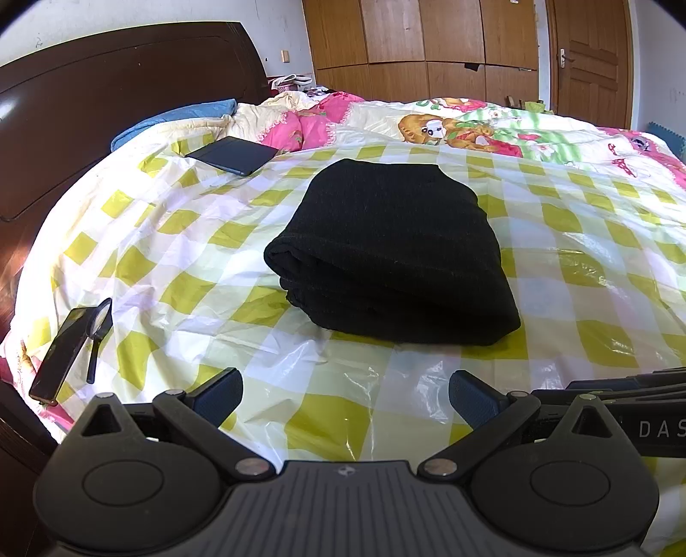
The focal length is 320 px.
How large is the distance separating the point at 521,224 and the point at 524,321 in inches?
6.69

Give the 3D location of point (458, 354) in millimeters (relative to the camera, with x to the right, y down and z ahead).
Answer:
(84, 45, 225)

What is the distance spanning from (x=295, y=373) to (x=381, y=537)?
0.200 metres

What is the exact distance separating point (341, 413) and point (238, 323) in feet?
0.449

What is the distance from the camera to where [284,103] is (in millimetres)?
1129

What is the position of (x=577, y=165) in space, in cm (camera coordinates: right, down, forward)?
(51.8, -28.8, 53.4)

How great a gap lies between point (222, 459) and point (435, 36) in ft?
7.906

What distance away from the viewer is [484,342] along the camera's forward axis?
22.2cm

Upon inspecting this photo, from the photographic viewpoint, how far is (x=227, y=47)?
1.026 meters

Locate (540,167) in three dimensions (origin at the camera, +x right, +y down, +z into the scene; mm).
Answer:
(385, -250, 513)

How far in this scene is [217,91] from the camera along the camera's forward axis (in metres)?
1.027

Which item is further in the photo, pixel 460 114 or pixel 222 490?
pixel 460 114

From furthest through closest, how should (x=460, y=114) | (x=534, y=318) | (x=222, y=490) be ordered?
(x=460, y=114), (x=534, y=318), (x=222, y=490)

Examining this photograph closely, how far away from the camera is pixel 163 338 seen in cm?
28.2

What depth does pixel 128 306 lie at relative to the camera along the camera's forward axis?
0.309m

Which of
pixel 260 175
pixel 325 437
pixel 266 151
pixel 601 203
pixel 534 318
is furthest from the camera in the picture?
pixel 266 151

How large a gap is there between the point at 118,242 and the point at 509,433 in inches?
22.17

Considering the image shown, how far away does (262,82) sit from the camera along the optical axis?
1272 mm

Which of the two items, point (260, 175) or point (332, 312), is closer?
point (332, 312)

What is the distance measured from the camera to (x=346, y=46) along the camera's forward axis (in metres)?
1.793

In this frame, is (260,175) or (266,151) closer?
(260,175)

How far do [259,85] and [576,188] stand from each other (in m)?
1.413

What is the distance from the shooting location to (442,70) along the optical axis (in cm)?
173.1
